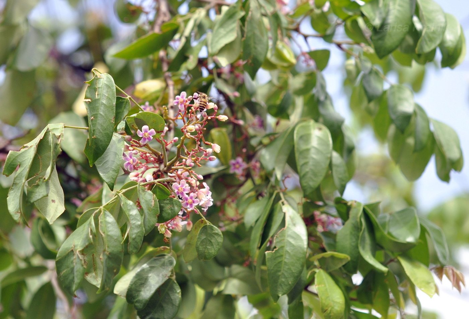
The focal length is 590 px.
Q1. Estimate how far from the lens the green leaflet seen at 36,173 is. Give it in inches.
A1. roughly 13.2 inches

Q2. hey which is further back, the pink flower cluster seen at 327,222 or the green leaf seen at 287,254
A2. the pink flower cluster

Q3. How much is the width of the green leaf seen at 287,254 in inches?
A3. roughly 1.0 inches

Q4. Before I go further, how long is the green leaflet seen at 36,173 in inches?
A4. roughly 2.2 inches

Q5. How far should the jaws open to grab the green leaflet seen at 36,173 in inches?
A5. roughly 1.2 inches

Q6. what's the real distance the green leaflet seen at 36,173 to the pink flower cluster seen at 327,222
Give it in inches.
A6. roughly 9.3 inches

